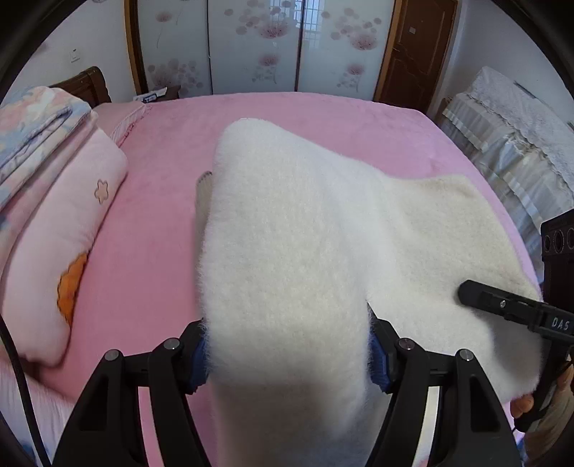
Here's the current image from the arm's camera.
How far back is the spot at pixel (150, 100) relative to the spot at pixel (179, 250), as seen by the camera? A rough figure will do. Use a full sentence.
=> Subtracting the depth of the spot at pixel (179, 250) from that of the spot at pixel (150, 100) gives 0.69 m.
hey which is further back, the spot at pixel (426, 91) or the spot at pixel (138, 258)
Use a full sentence.
=> For the spot at pixel (426, 91) versus the spot at pixel (138, 258), the deeper object is the spot at pixel (426, 91).
Distance from the spot at pixel (179, 250) to the spot at pixel (106, 151)? A rough figure will do. Use a full sentence.
=> The distance from the spot at pixel (106, 151) to the spot at pixel (179, 250) is 0.36 m.
The spot at pixel (348, 82) or the spot at pixel (106, 151): which one is farther away from the camera? Use a full sentence.
=> In this photo, of the spot at pixel (348, 82) and the spot at pixel (106, 151), the more distant one is the spot at pixel (348, 82).
Can you tell how far the spot at pixel (399, 148) is from the camera? A rough figure will do. Use a full sentence.
=> Looking through the camera, the spot at pixel (399, 148) is about 0.77 m away.
